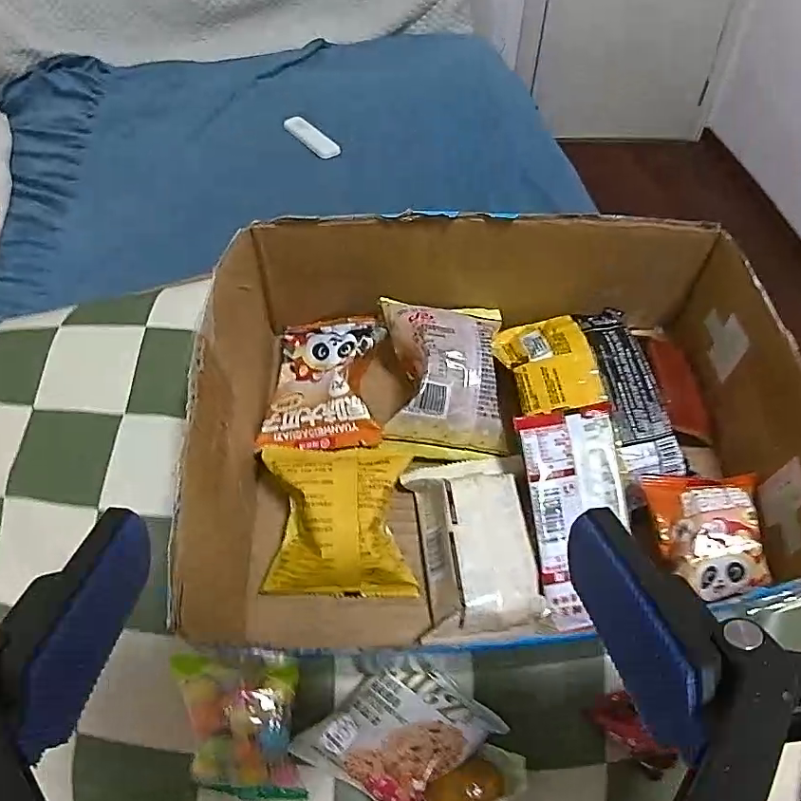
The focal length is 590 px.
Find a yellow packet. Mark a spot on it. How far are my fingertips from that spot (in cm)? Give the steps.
Where the fingertips would meet: pixel (354, 501), depth ≈ 13.1 cm
Yellow packet: pixel (339, 547), depth ≈ 28.7 cm
Forward = object depth - fingertip depth = 28.7 - 13.1 = 15.6 cm
Right of the fingertips ≈ -0.8 cm
Down from the fingertips ≈ 6.6 cm
Straight-line distance = √(forward² + right² + down²) = √(15.6² + (-0.8)² + 6.6²) = 17.0 cm
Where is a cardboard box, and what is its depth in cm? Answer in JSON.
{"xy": [681, 277], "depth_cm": 37.7}
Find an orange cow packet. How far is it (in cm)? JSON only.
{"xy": [317, 410], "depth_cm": 35.0}
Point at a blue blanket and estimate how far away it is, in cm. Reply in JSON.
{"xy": [139, 170], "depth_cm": 108.9}
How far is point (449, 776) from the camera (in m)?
0.247
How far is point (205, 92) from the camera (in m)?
1.246
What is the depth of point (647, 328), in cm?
41.8
